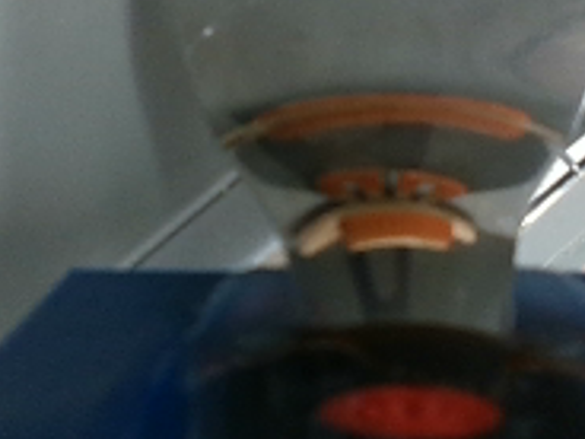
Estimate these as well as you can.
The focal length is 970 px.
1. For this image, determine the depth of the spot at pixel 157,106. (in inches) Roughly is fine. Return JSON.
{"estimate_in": 4}
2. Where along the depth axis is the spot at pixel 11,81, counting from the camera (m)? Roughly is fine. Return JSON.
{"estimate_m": 0.11}
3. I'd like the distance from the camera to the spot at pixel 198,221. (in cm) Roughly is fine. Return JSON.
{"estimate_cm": 11}
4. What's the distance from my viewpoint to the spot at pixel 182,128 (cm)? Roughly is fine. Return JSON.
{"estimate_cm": 11}
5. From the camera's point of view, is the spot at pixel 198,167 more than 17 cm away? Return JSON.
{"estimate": false}
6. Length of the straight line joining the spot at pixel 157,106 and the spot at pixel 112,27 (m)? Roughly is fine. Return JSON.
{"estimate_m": 0.01}
